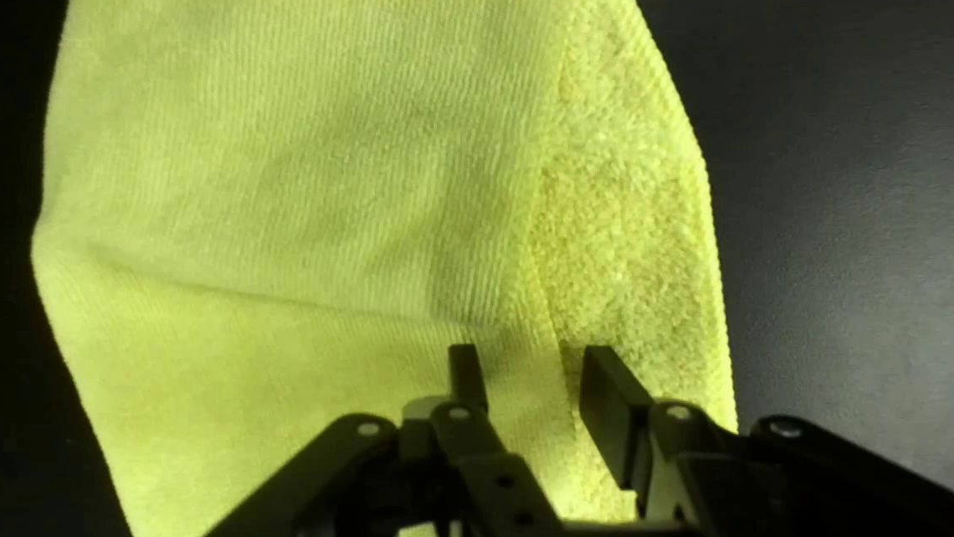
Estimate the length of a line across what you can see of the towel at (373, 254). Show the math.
Actual size ≈ 18.9 cm
Edge pixels: (41, 294), (710, 214)
Size in pixels = √((710 - 41)² + (294 - 214)²) = 674 px
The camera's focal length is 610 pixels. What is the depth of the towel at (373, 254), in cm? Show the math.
Depth = focal length · actual size / size in pixels = 610 · 18.9 / 674 = 17.1 cm
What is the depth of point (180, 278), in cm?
17.3
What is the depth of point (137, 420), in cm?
19.8
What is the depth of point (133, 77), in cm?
16.2
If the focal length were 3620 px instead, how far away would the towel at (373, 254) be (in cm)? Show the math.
Depth = focal length · actual size / size in pixels = 3620 · 18.9 / 674 = 101.5 cm
